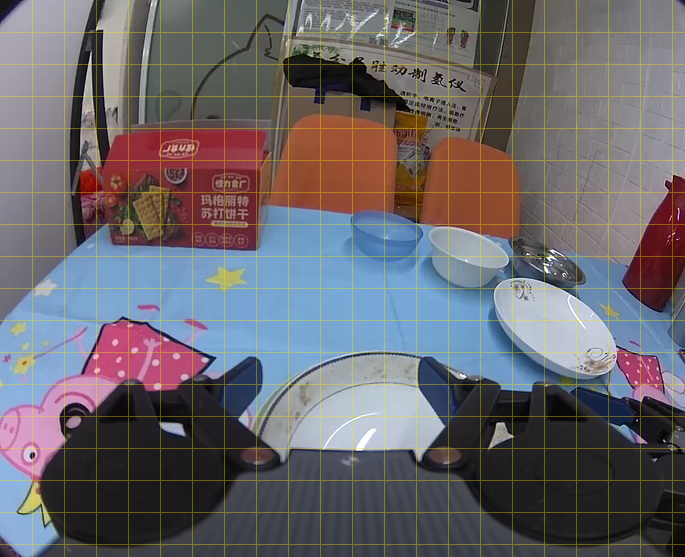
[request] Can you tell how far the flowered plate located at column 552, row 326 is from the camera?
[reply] 0.362 meters
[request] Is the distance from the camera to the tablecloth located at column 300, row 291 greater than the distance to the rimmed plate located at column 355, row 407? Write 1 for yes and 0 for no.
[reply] 1
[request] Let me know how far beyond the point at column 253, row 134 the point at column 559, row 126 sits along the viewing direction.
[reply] 0.561 meters
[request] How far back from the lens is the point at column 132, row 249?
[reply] 0.362 meters
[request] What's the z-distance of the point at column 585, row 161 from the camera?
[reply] 0.804 meters
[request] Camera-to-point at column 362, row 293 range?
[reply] 0.364 meters
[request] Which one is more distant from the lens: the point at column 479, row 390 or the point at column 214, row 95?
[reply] the point at column 214, row 95
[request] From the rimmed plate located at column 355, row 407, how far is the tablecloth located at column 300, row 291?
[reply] 0.162 meters
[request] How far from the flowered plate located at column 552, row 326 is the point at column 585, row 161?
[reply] 0.822 meters
